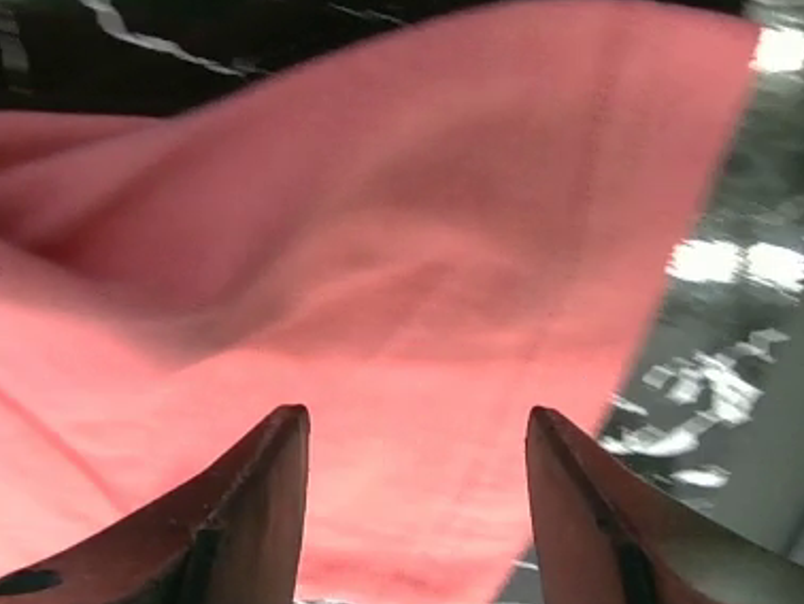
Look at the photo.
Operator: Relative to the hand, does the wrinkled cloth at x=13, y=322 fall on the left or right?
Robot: Left
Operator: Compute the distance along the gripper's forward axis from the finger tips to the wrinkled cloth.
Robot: 2.2 centimetres
